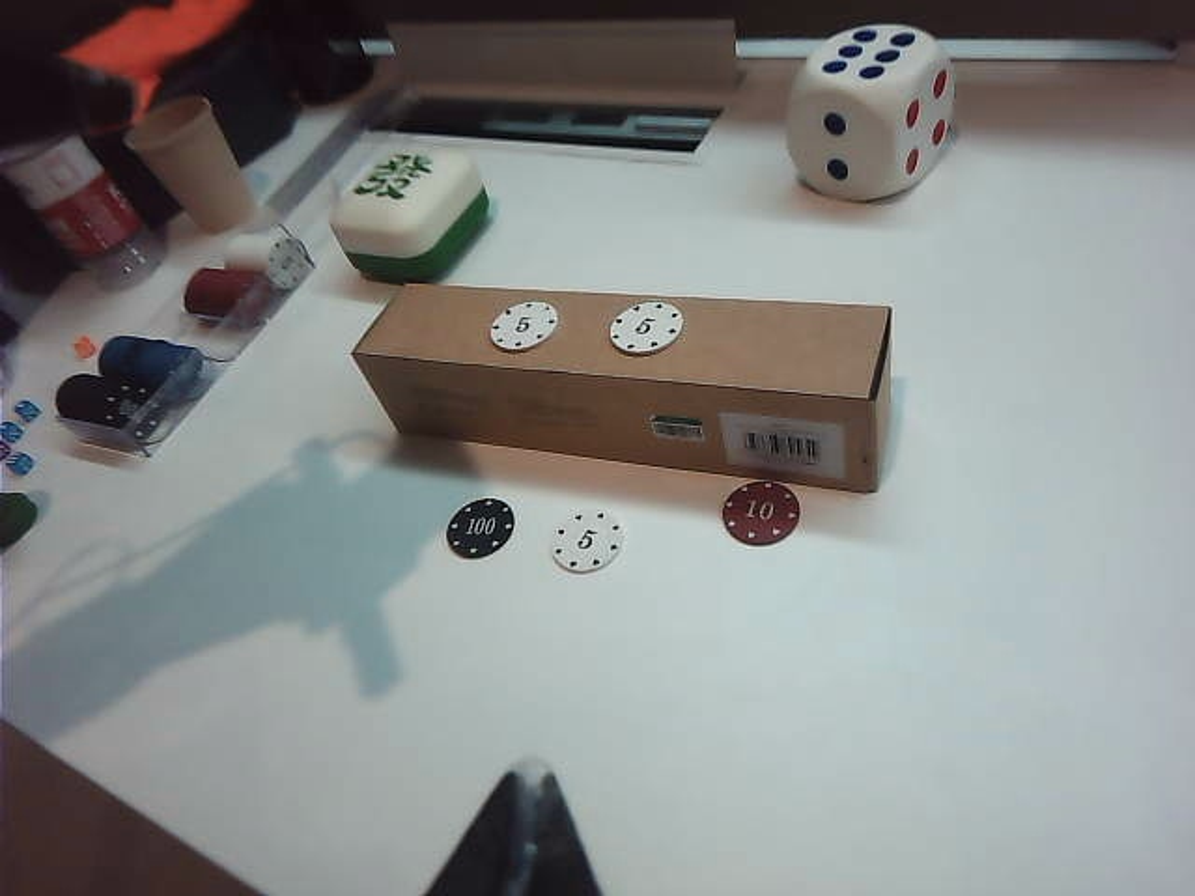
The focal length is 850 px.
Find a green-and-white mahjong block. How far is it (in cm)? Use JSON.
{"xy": [411, 204], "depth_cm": 59.9}
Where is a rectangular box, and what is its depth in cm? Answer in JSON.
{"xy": [626, 381], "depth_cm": 42.4}
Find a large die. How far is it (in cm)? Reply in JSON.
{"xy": [869, 111], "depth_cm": 52.1}
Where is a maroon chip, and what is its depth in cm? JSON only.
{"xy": [760, 514], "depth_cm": 42.9}
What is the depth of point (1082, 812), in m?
0.311
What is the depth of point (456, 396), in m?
0.484
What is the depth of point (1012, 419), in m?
0.432
